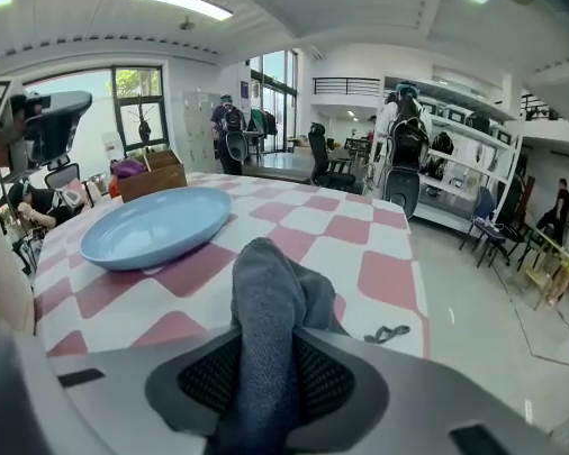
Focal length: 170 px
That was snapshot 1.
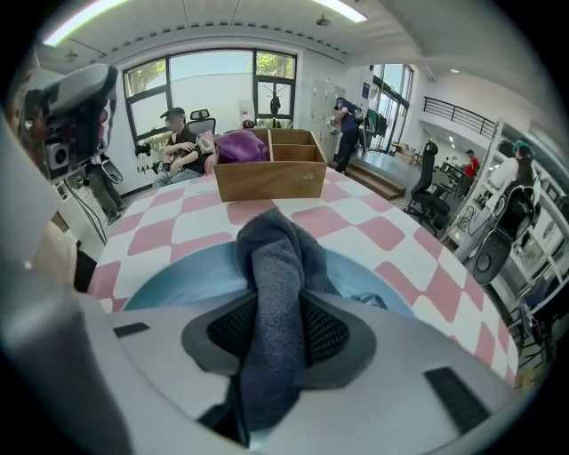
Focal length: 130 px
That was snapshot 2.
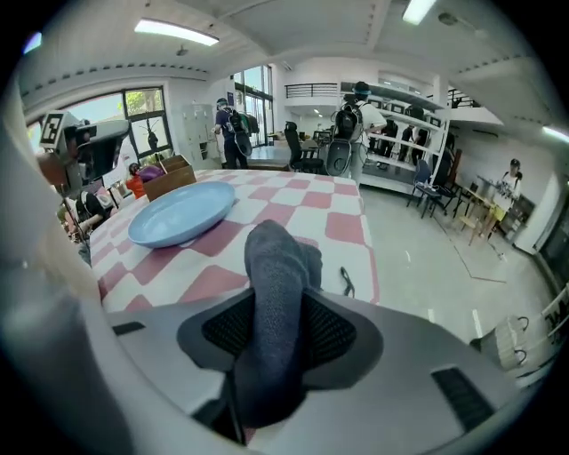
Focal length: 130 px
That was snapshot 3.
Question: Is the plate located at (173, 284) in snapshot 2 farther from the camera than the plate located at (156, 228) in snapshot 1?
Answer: no

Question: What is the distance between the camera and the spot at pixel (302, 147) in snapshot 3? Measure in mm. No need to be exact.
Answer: roughly 2484 millimeters

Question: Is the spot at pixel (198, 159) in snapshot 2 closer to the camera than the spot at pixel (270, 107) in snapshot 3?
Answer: yes

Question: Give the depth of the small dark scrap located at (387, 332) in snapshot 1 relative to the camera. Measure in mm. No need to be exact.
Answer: roughly 113 millimeters

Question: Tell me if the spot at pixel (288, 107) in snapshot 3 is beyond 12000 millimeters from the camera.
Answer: no

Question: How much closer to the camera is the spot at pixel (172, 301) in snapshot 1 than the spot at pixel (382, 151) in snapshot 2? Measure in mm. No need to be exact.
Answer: 4121 millimeters

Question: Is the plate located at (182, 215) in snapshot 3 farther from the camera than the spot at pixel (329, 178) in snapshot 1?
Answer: no

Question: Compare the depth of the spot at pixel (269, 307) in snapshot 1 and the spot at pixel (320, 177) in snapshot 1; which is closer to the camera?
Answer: the spot at pixel (269, 307) in snapshot 1

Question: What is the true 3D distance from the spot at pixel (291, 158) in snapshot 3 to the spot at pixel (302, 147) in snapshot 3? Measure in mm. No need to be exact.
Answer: roughly 513 millimeters

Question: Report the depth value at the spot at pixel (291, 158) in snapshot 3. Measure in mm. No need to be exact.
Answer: roughly 2244 millimeters

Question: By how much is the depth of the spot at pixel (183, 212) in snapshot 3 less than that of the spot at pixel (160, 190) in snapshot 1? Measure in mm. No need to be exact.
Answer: 138 millimeters

